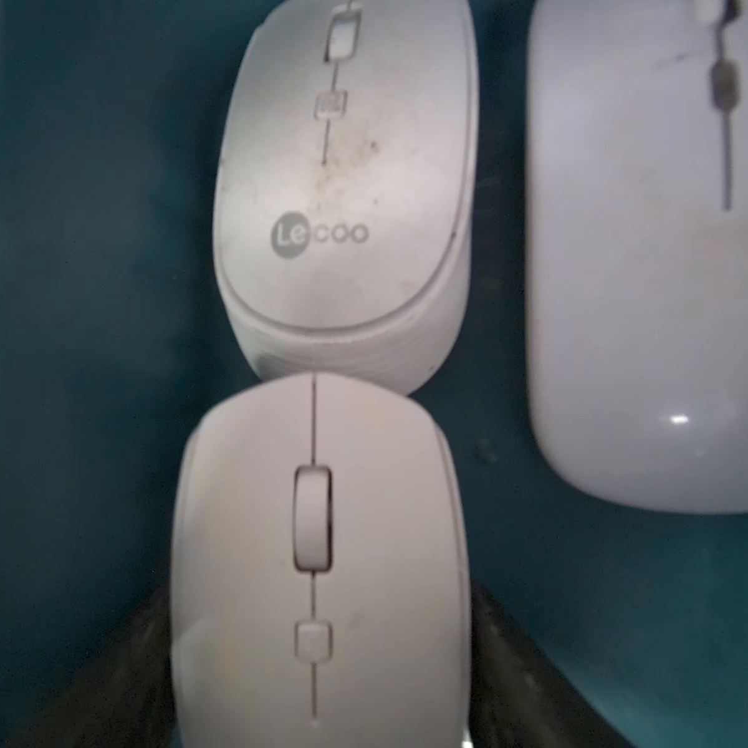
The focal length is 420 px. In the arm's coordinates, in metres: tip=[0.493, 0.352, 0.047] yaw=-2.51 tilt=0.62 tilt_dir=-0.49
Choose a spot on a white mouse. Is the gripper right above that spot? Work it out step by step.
White mouse: at (721, 185)
Where the gripper would land: (322, 605)
Offset right in the picture ≈ 0.070 m
Offset up in the picture ≈ 0.075 m
Picture right, in the arm's axes = (cos(yaw), sin(yaw)) = (cos(-2.51), sin(-2.51)) = (-0.807, -0.590)
Picture up, in the arm's axes = (-sin(yaw), cos(yaw)) = (0.590, -0.807)
Move = offset right × picture right + offset up × picture up = 0.070 × (-0.807, -0.590) + 0.075 × (0.590, -0.807) = (-0.012, -0.102) m
Goal = tip + move = (0.493, 0.352) + (-0.012, -0.102) = (0.481, 0.250) m
Distance to move = √((-0.012)² + (-0.102)²) = 0.103 m
Lined up (within 0.02 m)? 0.103 ≥ 0.02, so no
